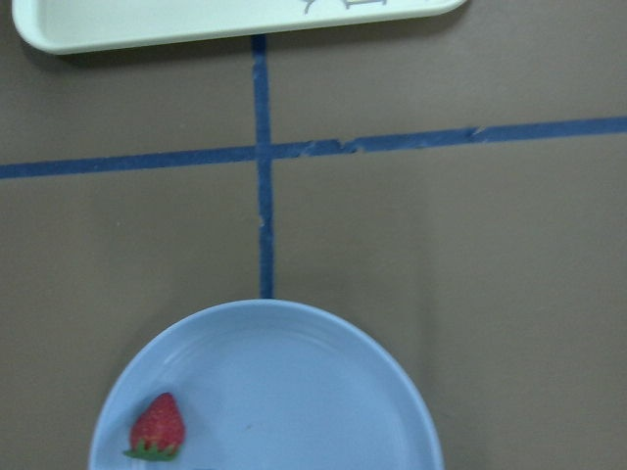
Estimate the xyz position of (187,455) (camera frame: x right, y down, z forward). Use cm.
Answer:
(-7.9, 13.8, 28.0)

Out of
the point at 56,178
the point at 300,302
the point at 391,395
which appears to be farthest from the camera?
the point at 56,178

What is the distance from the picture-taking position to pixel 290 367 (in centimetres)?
27.8

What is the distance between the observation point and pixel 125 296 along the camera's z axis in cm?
29.5

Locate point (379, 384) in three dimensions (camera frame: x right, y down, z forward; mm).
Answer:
(38, 88, 266)

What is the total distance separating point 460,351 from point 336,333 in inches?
3.00

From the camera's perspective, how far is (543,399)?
265mm

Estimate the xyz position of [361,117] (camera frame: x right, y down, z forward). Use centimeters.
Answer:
(2.9, -7.4, 28.7)

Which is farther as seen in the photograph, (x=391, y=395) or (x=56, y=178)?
(x=56, y=178)

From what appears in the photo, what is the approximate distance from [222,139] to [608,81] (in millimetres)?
240

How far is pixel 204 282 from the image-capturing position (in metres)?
0.29

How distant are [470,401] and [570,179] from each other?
14.6 cm

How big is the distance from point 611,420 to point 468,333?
9.3cm

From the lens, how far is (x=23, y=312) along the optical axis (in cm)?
30.2

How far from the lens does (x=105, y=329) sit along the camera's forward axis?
29.5cm

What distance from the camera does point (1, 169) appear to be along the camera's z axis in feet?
1.02

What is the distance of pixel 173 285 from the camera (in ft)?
0.96

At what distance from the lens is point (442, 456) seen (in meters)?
0.27

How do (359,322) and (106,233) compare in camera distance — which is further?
(106,233)

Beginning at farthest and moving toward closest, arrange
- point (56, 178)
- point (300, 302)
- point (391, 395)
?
point (56, 178), point (300, 302), point (391, 395)

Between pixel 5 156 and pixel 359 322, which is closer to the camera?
pixel 359 322

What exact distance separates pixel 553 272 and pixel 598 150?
0.08 metres

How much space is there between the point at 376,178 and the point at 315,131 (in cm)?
4.9
